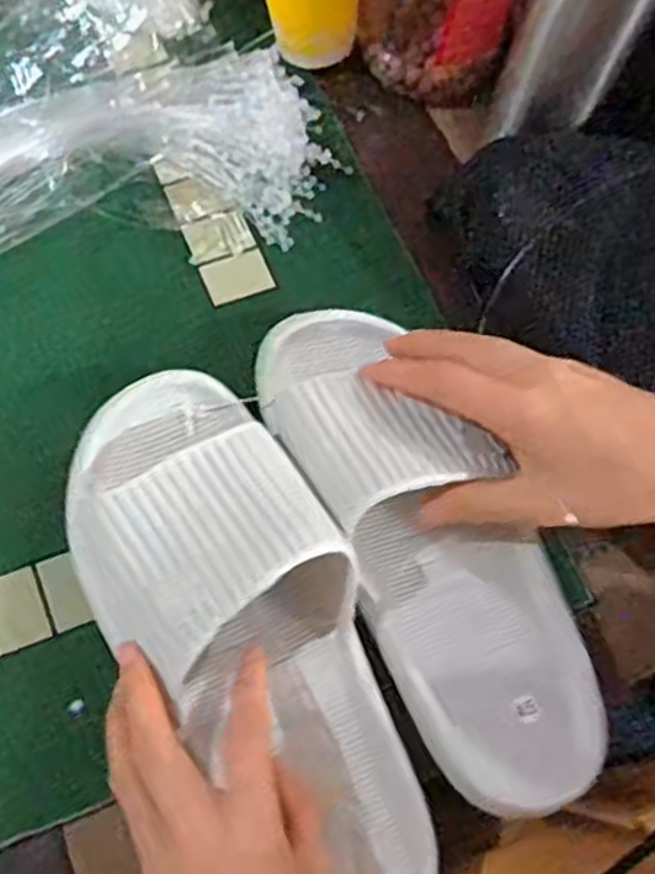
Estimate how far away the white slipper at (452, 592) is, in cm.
41.0
